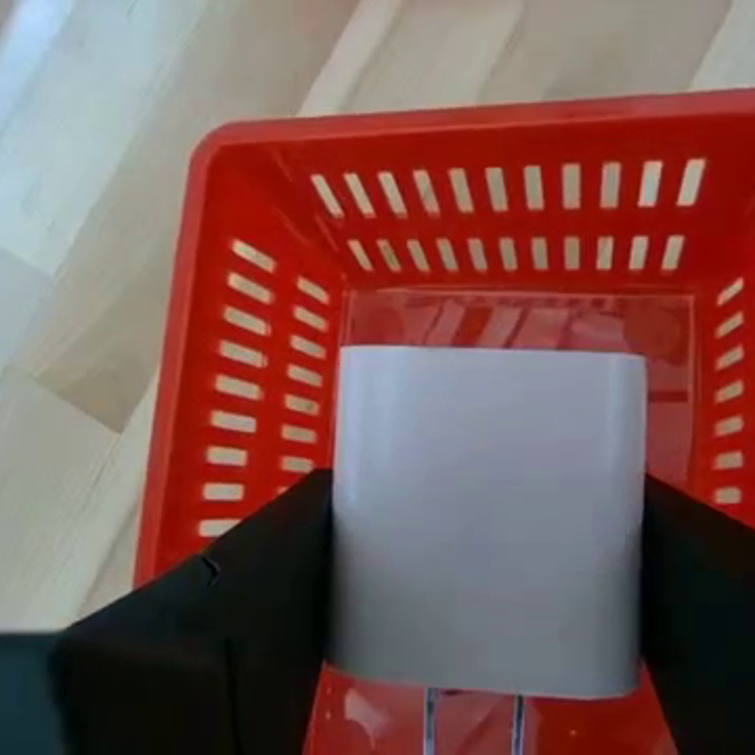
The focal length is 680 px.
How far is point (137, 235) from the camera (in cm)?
19.4
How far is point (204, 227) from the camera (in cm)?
12.3
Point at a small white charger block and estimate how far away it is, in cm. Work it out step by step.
Location: (489, 437)
Edges: (481, 688), (493, 350)
Span in the image = √((493 - 481)² + (688 - 350)²) = 338 px
Real span ≈ 4.1 cm
Distance from the camera = focal length · real span / span in the image = 680 · 4.1 / 338 = 8.2 cm
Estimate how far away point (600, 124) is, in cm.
10.9
